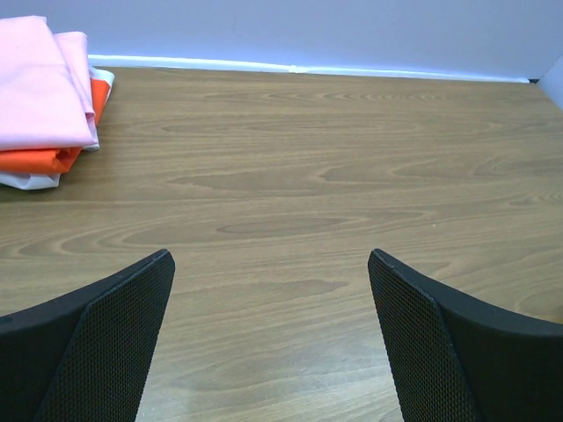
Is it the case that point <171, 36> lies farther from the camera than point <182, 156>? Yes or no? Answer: yes
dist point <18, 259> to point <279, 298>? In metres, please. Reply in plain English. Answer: Estimated: 0.249 metres.
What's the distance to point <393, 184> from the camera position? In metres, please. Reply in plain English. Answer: The depth is 0.466 metres.
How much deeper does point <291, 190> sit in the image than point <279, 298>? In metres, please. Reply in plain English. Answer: Depth difference is 0.087 metres.
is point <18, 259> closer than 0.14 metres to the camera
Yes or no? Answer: no
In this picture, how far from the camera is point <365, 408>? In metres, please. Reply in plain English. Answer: The camera is 0.296 metres from point <365, 408>.
